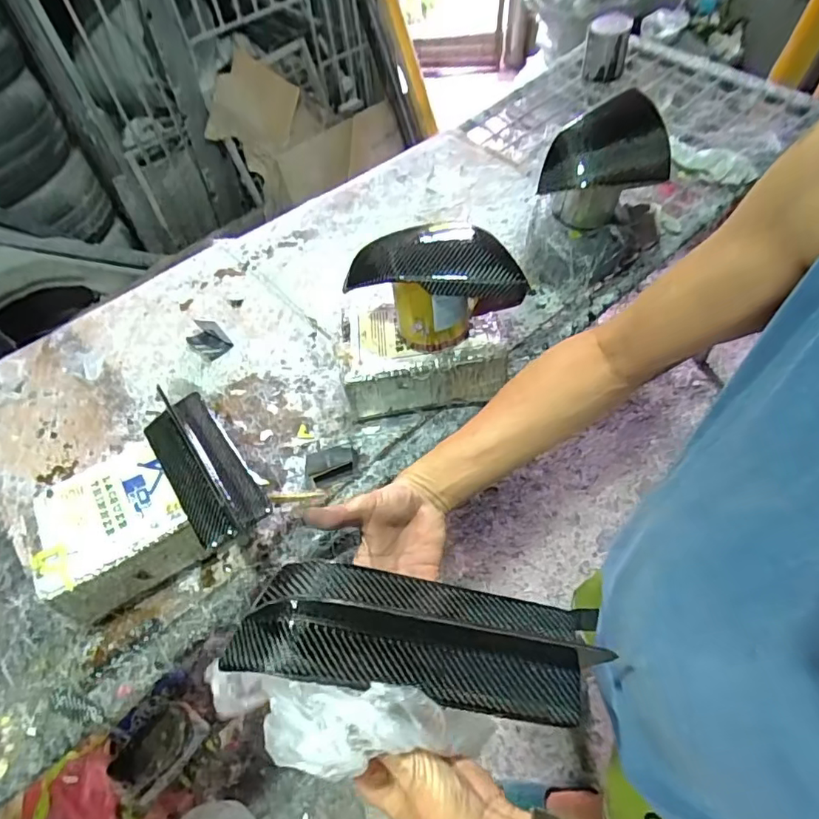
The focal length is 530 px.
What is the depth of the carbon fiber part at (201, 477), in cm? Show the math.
Opposite edges: (157, 385), (246, 532)
Physical span ≈ 22.9 cm
Span in the image = √((246 − 157)² + (532 − 385)²) = 172 px
Depth = focal length × physical span ÷ span in the image = 530 × 22.9 ÷ 172 = 70.6 cm
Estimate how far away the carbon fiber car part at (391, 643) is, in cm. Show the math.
Opposite edges: (255, 601), (613, 659)
Physical span ≈ 29.0 cm
Span in the image = √((613 − 255)² + (659 − 601)²) = 363 px
Depth = focal length × physical span ÷ span in the image = 530 × 29.0 ÷ 363 = 42.3 cm
